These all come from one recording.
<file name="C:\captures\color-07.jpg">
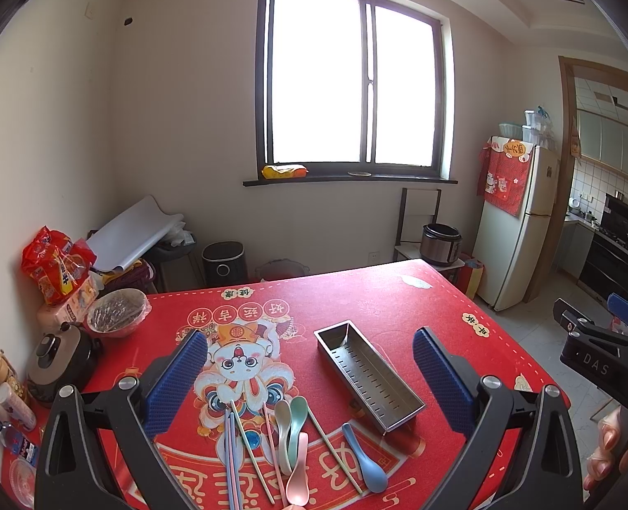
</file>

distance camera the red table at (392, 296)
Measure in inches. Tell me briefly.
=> Close to 29.3 inches.
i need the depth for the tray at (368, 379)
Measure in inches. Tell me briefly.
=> Approximately 18.9 inches.
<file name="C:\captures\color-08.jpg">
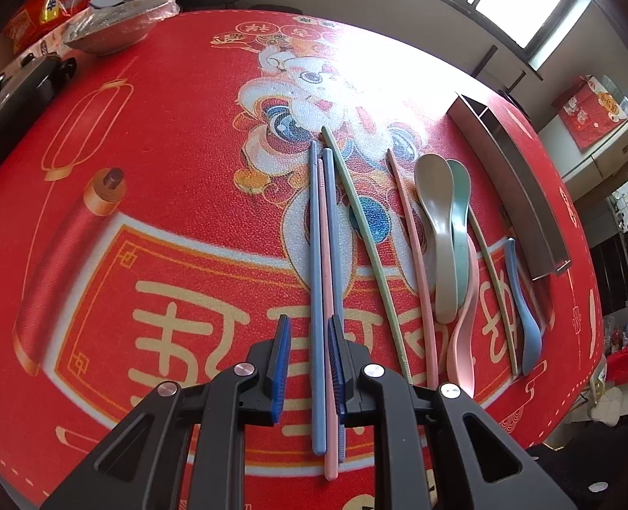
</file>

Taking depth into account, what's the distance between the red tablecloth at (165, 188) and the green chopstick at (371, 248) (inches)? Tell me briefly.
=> Close to 6.0 inches.
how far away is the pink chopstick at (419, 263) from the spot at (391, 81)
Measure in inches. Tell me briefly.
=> 11.1 inches or so.
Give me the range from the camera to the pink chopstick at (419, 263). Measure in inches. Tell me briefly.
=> 7.0 inches, roughly.
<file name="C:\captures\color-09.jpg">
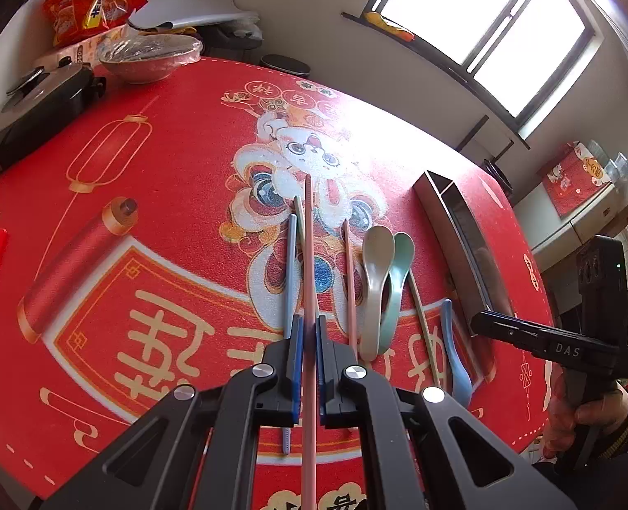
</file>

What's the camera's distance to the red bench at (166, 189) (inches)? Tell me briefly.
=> Maybe 8.9 inches.
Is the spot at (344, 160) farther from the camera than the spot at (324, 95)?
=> no
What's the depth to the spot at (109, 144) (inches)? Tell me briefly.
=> That's 8.7 inches.
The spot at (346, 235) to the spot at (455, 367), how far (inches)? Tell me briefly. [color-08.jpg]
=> It comes to 4.8 inches.
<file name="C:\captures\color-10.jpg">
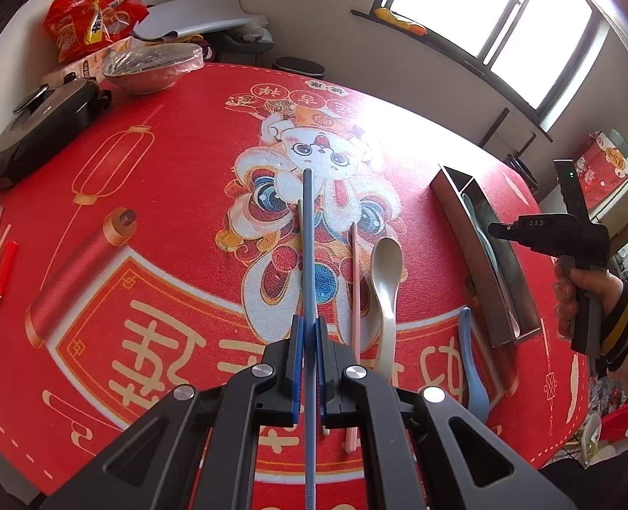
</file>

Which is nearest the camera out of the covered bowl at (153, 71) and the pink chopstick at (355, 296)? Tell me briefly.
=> Should be the pink chopstick.
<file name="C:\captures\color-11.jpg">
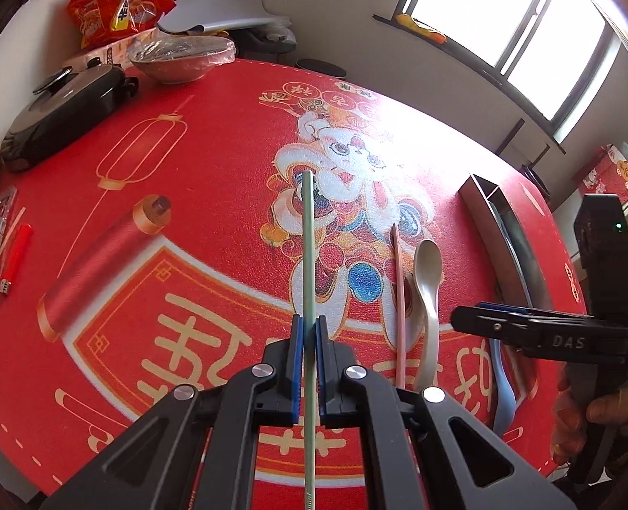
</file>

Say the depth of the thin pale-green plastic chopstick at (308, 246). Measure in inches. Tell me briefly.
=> 5.7 inches or so.
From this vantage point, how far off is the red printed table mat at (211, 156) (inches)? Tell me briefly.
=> Its depth is about 10.0 inches.
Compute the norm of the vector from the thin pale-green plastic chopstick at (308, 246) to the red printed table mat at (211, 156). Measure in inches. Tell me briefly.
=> They're about 7.5 inches apart.
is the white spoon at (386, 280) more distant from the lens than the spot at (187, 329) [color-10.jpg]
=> yes
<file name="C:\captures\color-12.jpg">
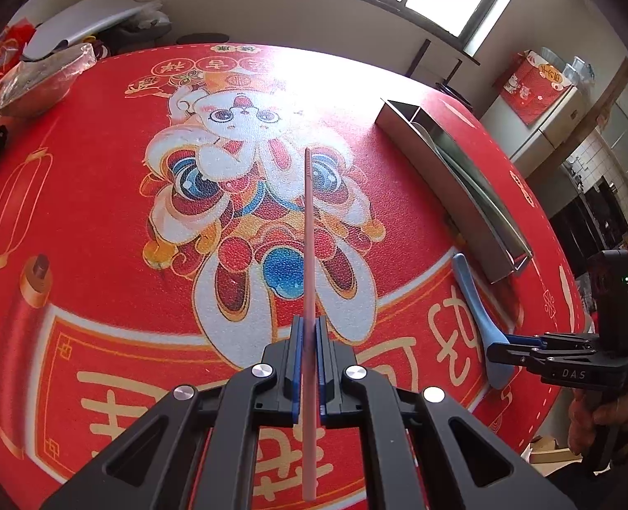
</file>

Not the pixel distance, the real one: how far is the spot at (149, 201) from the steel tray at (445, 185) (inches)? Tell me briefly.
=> Around 11.8 inches.
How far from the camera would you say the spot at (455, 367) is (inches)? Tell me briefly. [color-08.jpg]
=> Close to 5.6 inches.
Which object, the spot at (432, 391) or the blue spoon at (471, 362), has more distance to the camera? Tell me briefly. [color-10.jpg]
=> The blue spoon at (471, 362) is deeper.
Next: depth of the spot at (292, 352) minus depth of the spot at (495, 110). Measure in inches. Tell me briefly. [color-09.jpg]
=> -39.4 inches, approximately.
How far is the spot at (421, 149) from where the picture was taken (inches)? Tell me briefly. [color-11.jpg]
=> I'd estimate 15.8 inches.
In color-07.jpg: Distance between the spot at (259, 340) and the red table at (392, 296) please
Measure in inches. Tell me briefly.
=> They're about 16.3 inches apart.
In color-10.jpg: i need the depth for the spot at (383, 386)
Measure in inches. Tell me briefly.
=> Somewhere near 2.6 inches.
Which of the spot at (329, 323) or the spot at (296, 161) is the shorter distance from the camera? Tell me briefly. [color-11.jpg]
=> That's the spot at (329, 323).
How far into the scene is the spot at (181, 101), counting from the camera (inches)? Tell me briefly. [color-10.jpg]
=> The spot at (181, 101) sits about 12.9 inches away.
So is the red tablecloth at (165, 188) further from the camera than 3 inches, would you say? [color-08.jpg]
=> yes
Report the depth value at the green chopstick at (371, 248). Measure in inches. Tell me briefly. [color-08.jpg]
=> Roughly 6.7 inches.
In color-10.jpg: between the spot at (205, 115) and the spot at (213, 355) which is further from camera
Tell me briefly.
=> I'd go with the spot at (205, 115).
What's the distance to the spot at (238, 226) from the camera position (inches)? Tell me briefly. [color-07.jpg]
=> Maybe 55.7 inches.
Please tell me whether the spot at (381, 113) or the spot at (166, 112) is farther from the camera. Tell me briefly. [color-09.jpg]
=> The spot at (381, 113) lies farther out.
